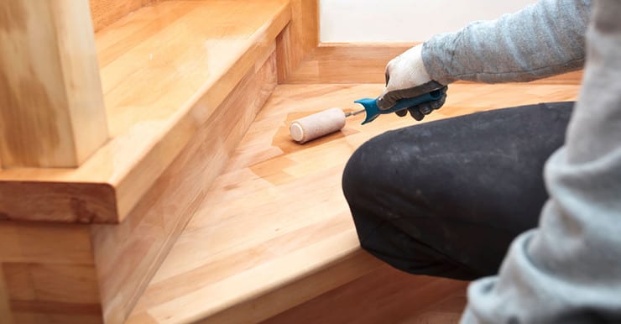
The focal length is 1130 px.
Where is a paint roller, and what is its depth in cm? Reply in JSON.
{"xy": [339, 117], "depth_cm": 219.7}
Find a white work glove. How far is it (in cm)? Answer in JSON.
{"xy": [409, 84], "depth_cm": 183.4}
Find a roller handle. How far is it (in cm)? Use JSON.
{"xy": [397, 107], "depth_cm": 194.9}
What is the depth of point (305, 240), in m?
1.819
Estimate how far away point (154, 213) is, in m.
1.739
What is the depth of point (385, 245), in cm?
168.7
